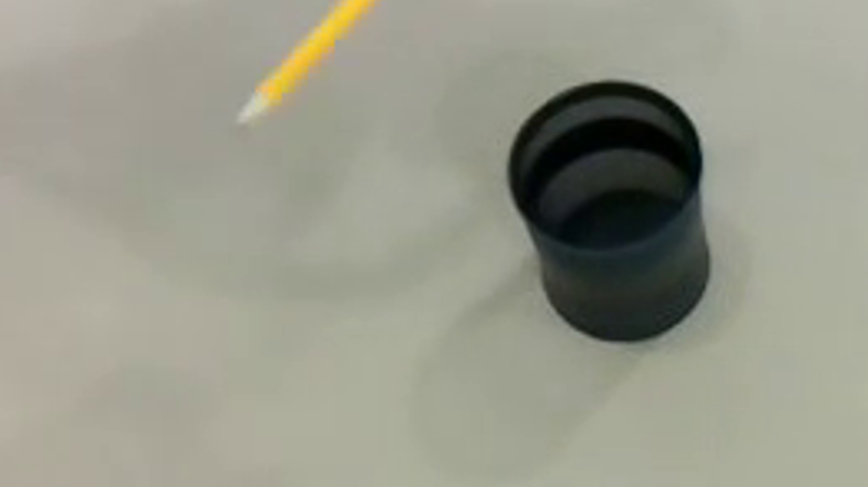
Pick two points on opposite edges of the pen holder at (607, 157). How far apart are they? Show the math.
Physical size ≈ 11.6 cm
Opposite edges: (600, 83), (617, 338)
Size in pixels = √((617 − 600)² + (338 − 83)²) = 256 px
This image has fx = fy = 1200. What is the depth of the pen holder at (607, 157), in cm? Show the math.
Depth = focal length × physical size / size in pixels = 1200 × 11.6 / 256 = 54.4 cm
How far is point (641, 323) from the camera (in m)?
0.55
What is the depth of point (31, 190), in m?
0.66
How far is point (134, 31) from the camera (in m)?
0.69
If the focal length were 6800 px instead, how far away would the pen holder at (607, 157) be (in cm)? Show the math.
Depth = focal length × physical size / size in pixels = 6800 × 11.6 / 256 = 308.1 cm
